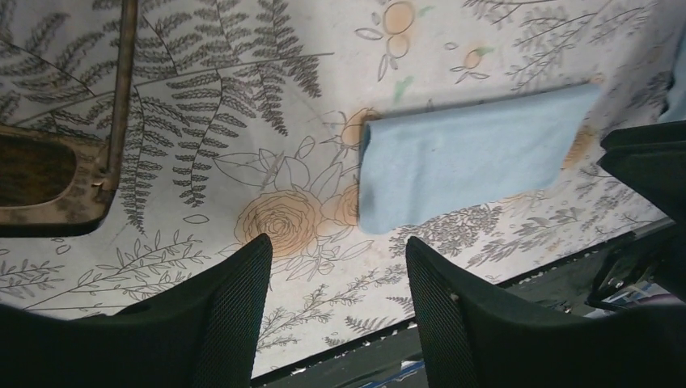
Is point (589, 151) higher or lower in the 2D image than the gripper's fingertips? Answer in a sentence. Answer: In the 2D image, point (589, 151) appears higher than the gripper's fingertips.
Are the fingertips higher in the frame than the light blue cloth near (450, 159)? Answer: No.
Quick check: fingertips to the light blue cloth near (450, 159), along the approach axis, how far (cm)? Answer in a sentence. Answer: Looking down the gripper's axis, the fingertips are behind the light blue cloth near (450, 159) by 4.6 centimeters.
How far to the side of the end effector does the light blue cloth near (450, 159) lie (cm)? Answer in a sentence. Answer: To line the gripper up with the light blue cloth near (450, 159), it needs to move 5.6 centimeters right.
